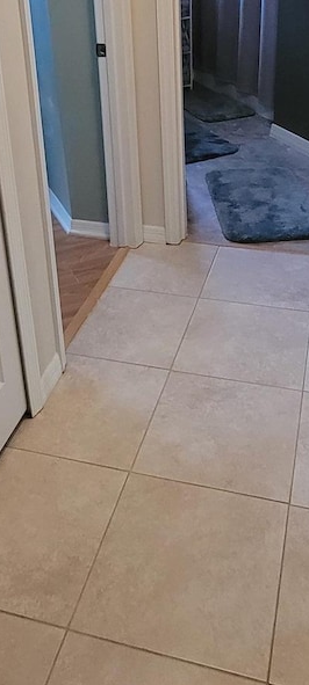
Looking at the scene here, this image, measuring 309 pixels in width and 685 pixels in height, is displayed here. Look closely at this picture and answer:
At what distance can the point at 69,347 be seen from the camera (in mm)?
2461

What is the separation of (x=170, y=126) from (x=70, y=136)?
505 millimetres

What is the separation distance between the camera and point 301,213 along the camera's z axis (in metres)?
3.14

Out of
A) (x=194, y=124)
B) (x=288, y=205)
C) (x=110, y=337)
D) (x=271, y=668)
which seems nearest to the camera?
(x=271, y=668)

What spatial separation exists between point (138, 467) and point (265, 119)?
2.98m

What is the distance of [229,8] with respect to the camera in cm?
434

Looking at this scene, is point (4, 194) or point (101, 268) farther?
point (101, 268)

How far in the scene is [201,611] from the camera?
1714 millimetres

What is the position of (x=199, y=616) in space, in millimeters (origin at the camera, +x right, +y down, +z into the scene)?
(100, 565, 1705)

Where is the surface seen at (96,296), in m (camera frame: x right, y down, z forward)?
(-0.22, -0.20, 2.70)

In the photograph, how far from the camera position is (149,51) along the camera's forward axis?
98.4 inches

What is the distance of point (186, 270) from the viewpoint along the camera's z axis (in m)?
2.80

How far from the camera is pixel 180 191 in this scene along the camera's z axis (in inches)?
112

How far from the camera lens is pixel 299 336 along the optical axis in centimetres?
243

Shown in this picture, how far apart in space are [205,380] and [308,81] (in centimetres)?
224

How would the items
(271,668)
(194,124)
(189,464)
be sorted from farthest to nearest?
(194,124) → (189,464) → (271,668)

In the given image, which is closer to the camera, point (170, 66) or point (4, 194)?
point (4, 194)

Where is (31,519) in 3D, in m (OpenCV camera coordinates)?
(-0.31, 0.42, 1.92)

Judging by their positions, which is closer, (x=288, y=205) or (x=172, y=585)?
(x=172, y=585)

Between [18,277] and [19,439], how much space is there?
1.63 ft

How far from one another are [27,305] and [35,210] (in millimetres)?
273

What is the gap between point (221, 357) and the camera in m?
2.36

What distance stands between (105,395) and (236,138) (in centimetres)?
238
